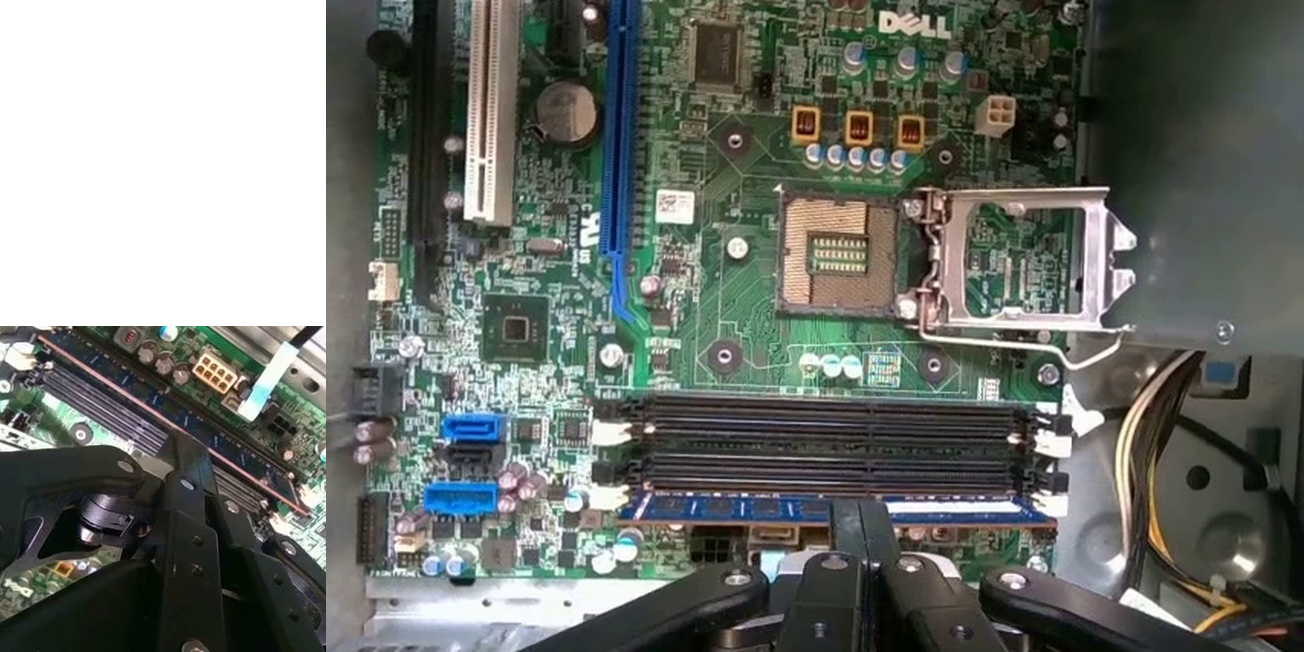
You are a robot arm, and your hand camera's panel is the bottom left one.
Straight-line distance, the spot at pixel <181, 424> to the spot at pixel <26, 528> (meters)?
0.096
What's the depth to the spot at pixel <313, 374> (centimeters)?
19.9
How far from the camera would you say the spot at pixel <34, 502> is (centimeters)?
8.6
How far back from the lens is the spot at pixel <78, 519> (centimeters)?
10.7
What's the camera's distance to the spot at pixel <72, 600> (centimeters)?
7.3
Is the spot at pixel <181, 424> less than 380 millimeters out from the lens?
yes
